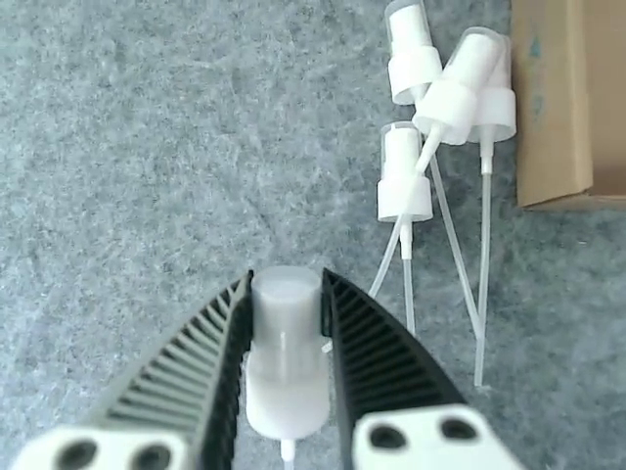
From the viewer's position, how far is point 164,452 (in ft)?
0.233

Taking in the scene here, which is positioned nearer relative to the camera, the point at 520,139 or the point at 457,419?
the point at 457,419

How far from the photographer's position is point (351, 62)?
19.7cm

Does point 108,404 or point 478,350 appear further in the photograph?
point 478,350

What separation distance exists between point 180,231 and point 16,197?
0.084 m

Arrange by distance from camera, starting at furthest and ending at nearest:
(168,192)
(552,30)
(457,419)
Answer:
(168,192) → (552,30) → (457,419)

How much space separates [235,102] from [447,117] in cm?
9.5

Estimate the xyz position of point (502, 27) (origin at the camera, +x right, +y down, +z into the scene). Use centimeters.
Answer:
(8.2, -9.1, 19.1)

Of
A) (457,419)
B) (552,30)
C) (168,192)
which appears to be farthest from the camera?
(168,192)

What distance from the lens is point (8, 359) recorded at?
208 millimetres

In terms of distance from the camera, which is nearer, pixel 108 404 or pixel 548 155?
pixel 108 404

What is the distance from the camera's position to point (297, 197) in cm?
19.5

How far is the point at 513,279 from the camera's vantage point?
18.5 cm

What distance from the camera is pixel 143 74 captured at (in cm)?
20.8

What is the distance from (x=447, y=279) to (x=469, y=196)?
0.037 meters

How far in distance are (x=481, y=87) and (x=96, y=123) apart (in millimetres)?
171

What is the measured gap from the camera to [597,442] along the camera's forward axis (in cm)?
17.9

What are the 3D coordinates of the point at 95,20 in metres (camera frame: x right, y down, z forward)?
(-0.105, -0.106, 0.214)

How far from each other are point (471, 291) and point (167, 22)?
7.27 inches

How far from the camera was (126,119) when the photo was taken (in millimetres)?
207

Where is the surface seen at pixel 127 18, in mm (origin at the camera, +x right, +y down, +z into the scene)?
(-88, -106, 212)

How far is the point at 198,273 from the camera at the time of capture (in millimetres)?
198

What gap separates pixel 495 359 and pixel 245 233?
0.390 ft
